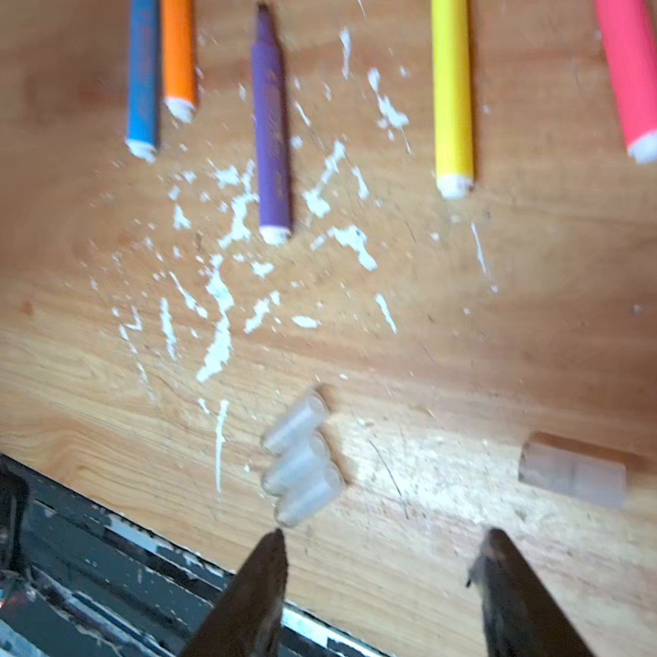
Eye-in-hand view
Input: Which of the purple pen at <266, 52> or the blue pen at <145, 0> could be slid right, as the camera sees it, without getting any closer to the other?
Output: The purple pen
Input: If the arm must stay on the far side of the blue pen at <145, 0> from the purple pen at <266, 52>, which side of the blue pen at <145, 0> should it be on, right or left?
Output: Left
